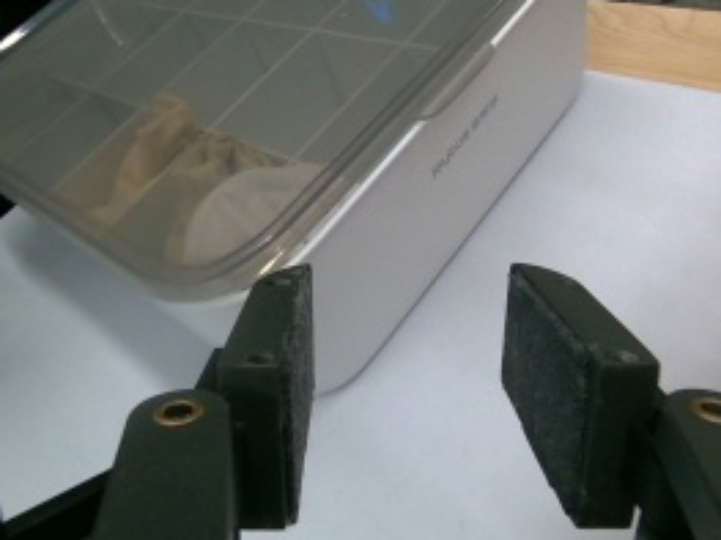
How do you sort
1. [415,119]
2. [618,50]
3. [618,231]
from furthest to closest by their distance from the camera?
[618,50] > [618,231] > [415,119]

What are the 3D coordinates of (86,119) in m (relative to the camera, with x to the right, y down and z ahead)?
(-0.153, -0.084, 0.333)

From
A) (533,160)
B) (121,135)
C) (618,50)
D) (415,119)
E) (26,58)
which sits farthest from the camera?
(26,58)

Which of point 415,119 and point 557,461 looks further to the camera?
point 415,119

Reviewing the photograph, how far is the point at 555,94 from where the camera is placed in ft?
0.89

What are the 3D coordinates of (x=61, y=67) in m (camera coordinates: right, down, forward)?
(-0.186, -0.126, 0.372)

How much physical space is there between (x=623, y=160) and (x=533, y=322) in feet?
0.67

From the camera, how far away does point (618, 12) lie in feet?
1.19

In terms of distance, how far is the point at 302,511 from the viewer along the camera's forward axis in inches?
8.38

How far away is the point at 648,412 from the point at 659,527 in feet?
0.04

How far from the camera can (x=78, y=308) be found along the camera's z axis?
324mm

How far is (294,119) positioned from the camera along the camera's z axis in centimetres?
26.8

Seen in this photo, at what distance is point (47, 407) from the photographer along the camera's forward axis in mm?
285

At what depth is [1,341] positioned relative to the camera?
32.9 centimetres

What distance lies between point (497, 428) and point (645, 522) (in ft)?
0.46

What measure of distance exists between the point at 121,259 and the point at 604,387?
6.79 inches

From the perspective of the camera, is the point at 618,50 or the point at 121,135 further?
the point at 618,50

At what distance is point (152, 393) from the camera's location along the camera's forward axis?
10.58 inches

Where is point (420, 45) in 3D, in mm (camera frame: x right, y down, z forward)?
(27, -102, 272)

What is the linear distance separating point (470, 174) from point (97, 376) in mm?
199

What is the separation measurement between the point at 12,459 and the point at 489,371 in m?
0.22

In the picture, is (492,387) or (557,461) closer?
(557,461)

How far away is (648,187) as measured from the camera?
25.0 centimetres
